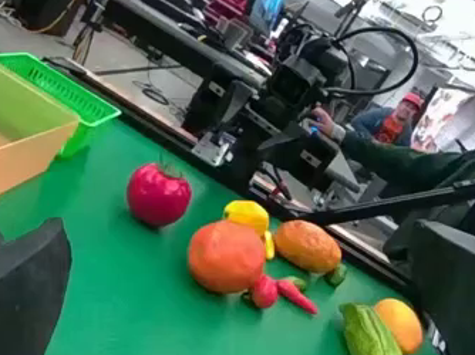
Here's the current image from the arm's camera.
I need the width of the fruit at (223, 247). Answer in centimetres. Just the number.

7.3

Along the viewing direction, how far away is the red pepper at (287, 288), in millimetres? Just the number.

538

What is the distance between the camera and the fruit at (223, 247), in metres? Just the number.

0.439

